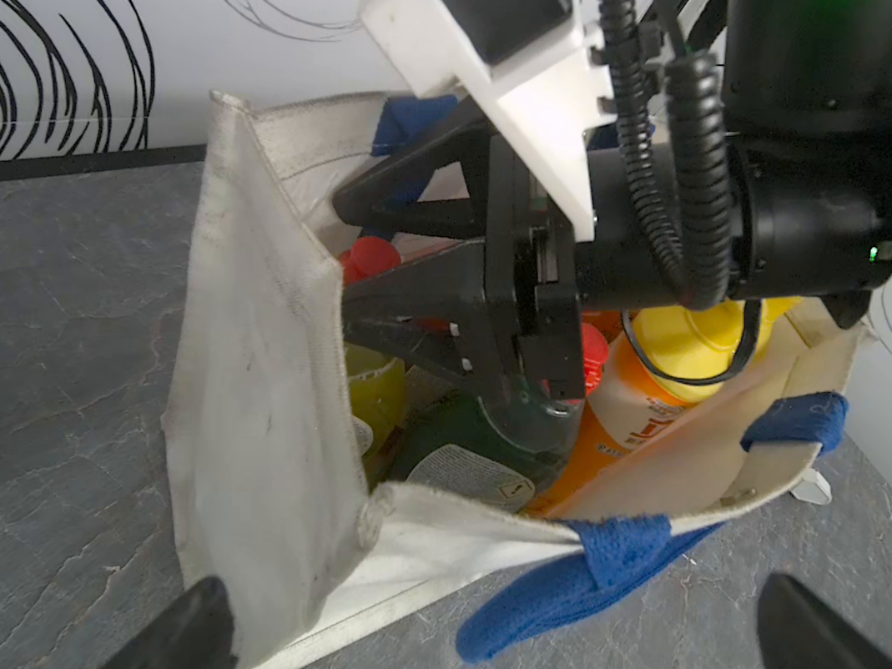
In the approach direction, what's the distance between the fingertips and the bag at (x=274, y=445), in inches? 3.5 in
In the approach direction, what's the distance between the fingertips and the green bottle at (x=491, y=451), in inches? 6.0 in
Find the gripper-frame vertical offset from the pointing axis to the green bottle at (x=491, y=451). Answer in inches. down by 4.4 in
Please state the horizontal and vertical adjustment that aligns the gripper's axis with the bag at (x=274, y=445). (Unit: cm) left by 7.7 cm, down by 5.0 cm
